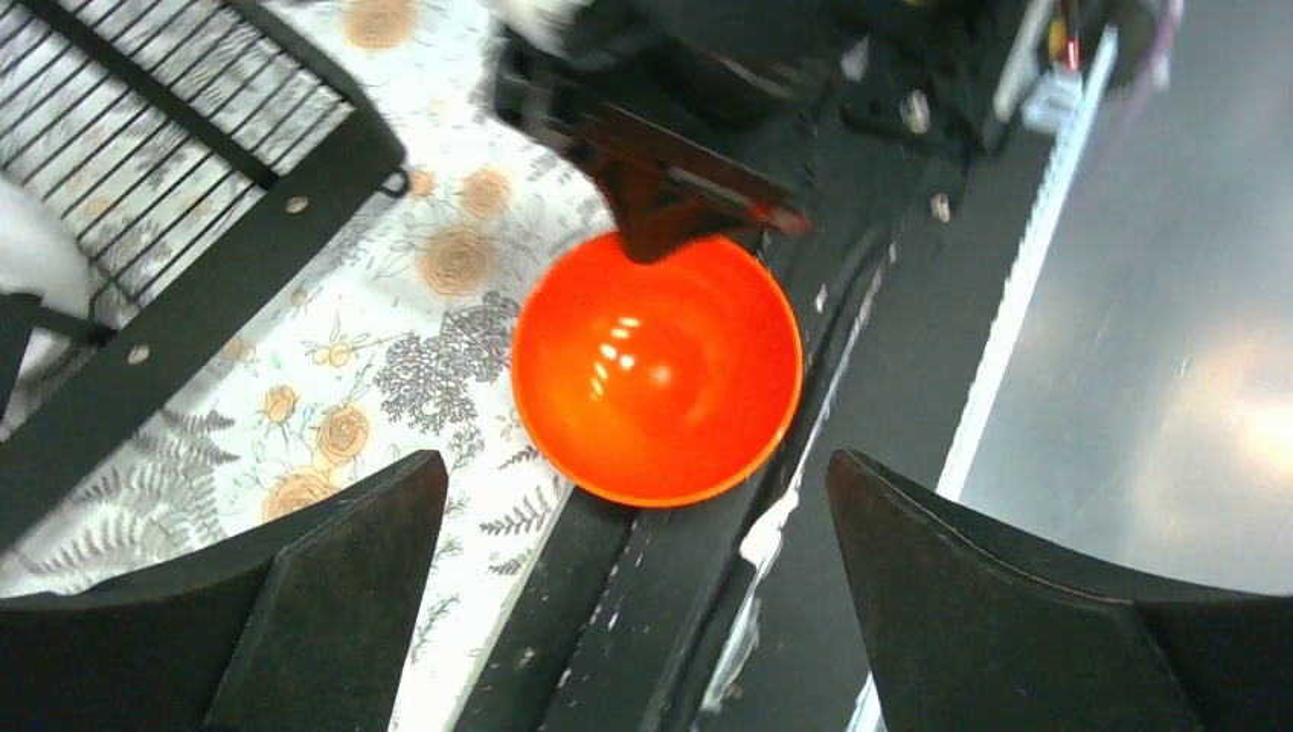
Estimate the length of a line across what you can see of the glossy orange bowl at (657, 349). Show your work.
Physical size ≈ 11.4 cm
Edge pixels: (512, 367), (802, 375)
Apparent size = √((802 - 512)² + (375 - 367)²) = 290 px
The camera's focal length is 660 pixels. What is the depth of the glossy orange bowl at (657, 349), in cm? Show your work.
Distance = focal length · physical size / apparent size = 660 · 11.4 / 290 = 25.9 cm
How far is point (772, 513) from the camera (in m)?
0.299
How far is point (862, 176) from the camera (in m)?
0.339
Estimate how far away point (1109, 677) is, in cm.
6.0
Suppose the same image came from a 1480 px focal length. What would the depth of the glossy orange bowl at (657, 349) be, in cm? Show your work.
Distance = focal length · physical size / apparent size = 1480 · 11.4 / 290 = 58.2 cm
